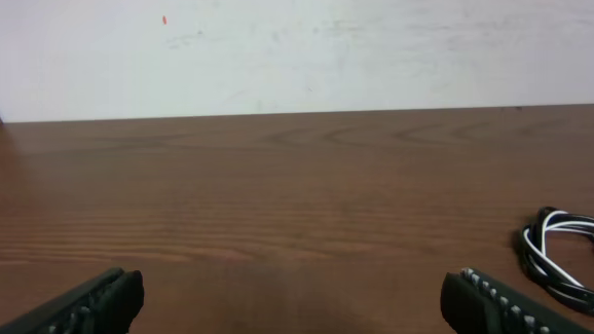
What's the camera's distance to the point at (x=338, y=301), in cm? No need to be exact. The camera is 28 centimeters from the point at (x=338, y=301).
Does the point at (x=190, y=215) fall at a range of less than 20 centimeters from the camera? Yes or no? No.
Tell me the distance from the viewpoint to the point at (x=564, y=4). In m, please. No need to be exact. Close to 0.53 meters.
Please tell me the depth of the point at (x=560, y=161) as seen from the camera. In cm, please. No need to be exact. 45 centimeters.
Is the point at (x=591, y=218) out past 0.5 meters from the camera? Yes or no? No.
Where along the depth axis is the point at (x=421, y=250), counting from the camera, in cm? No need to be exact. Somewhere near 32 centimeters.
